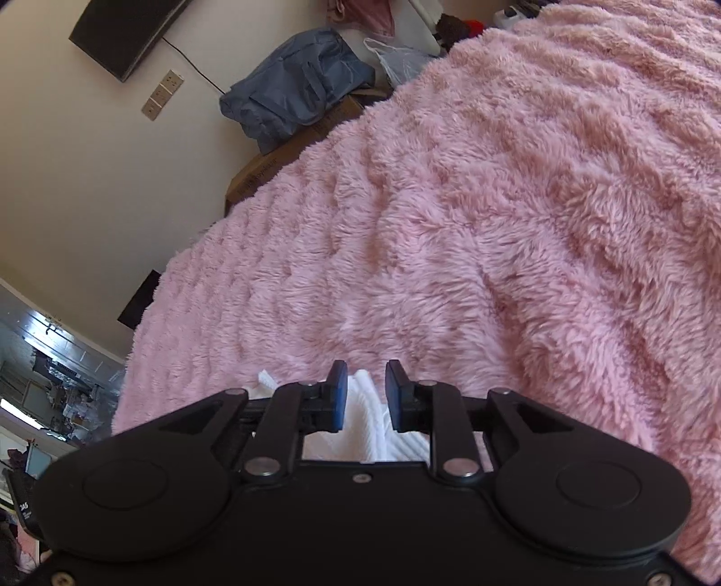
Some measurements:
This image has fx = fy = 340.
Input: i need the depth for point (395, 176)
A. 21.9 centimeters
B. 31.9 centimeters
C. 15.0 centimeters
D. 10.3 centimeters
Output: B. 31.9 centimeters
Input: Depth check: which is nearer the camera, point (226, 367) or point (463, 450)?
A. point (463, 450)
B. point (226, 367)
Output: A. point (463, 450)
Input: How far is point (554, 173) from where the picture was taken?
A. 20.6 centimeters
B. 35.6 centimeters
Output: A. 20.6 centimeters
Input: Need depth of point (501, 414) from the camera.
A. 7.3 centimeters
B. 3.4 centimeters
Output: A. 7.3 centimeters
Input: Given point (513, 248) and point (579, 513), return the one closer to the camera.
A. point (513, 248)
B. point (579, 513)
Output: B. point (579, 513)
